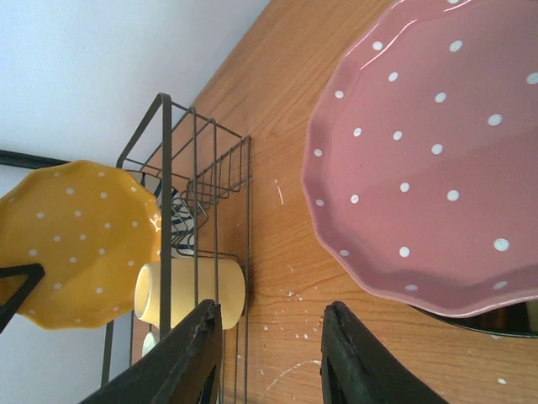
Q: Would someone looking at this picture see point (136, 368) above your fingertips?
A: no
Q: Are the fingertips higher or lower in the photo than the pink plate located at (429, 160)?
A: lower
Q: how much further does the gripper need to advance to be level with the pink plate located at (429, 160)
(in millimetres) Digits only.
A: 118
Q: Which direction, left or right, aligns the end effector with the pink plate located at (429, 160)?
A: right
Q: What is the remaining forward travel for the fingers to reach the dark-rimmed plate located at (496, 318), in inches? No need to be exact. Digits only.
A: 2
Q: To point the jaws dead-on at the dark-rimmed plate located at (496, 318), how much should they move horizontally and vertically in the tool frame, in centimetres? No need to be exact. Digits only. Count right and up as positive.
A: (+11, -5)
